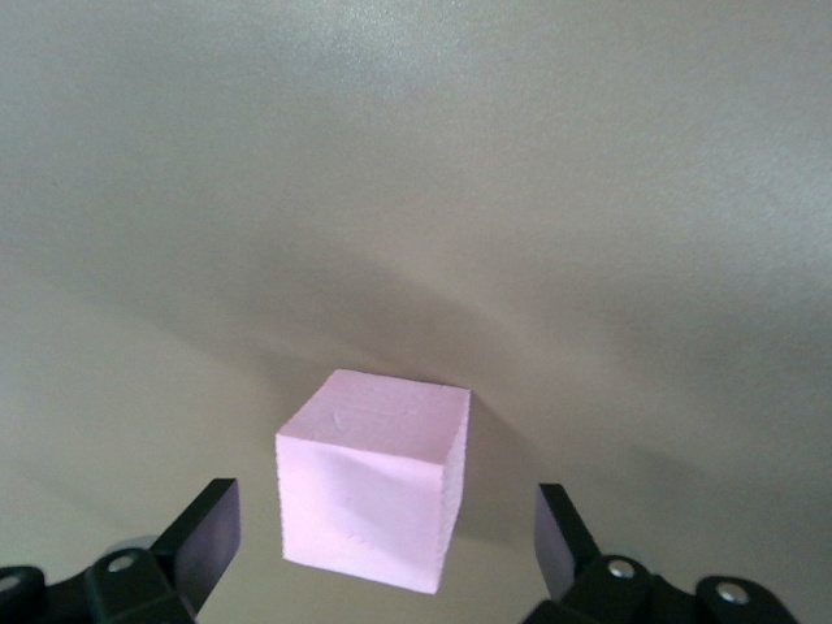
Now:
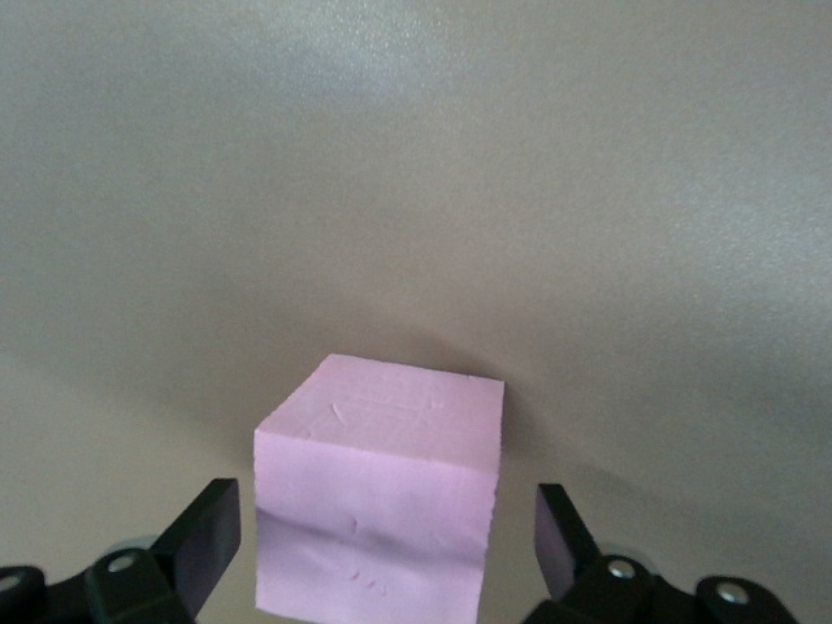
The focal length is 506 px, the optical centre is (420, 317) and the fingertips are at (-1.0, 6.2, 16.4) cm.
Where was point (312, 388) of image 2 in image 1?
[320, 399]
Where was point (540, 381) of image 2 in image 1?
[503, 389]
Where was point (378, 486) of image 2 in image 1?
[362, 474]
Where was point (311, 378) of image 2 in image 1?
[320, 391]
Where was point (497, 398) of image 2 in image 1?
[462, 404]
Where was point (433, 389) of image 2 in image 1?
[411, 398]
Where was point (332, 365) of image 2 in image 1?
[337, 379]
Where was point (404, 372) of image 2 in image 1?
[392, 384]
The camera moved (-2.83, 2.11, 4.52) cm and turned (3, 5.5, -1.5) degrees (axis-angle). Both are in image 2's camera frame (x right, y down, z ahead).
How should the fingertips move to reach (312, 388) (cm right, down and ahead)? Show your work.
Same point in image 1: (320, 399)
Lens distortion: small
With the camera's turn undone = (320, 399) rotated by (-3, -5.5, 1.5) degrees = (265, 425)
Disparity in x = 265 − 312 = -47 px
Pixels from centre = 265 − 420 = -155 px
Depth = (focal length × move right − pixels from centre × move ahead) ÷ disparity = (506 × (-2.83) − (-155) × 4.52) ÷ (-47) = (-1431.98 − (-700.6)) ÷ (-47) = -731.38 ÷ (-47) = 15.6 cm
Right of the camera = (x − centre x) × depth ÷ focal length = (312 − 420) × 15.6 ÷ 506 = -3.3 cm
Down from the camera = (y − centre y) × depth ÷ focal length = (388 − 317) × 15.6 ÷ 506 = 2.2 cm
Offset = (right, down, depth) − fingertips = (-3.3, 2.2, 15.6) − (-1.0, 6.2, 16.4) = (-2.3, -4.0, -0.8) cm
Is that point where the fingertips would close? no
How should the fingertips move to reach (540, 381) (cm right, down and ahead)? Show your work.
Same point in image 1: (503, 389)
Lens distortion: small
With the camera's turn undone = (503, 389) rotated by (-3, -5.5, 1.5) degrees = (452, 417)
Disparity in x = 452 − 540 = -88 px
Pixels from centre = 452 − 420 = 32 px
Depth = (focal length × move right − pixels from centre × move ahead) ÷ disparity = (506 × (-2.83) − 32 × 4.52) ÷ (-88) = (-1431.98 − 144.64) ÷ (-88) = -1576.62 ÷ (-88) = 17.9 cm
Right of the camera = (x − centre x) × depth ÷ focal length = (540 − 420) × 17.9 ÷ 506 = 4.2 cm
Down from the camera = (y − centre y) × depth ÷ focal length = (381 − 317) × 17.9 ÷ 506 = 2.3 cm
Offset = (right, down, depth) − fingertips = (4.2, 2.3, 17.9) − (-1.0, 6.2, 16.4) = (5.2, -3.9, 1.5) cm
Is that point where the fingertips would close? no
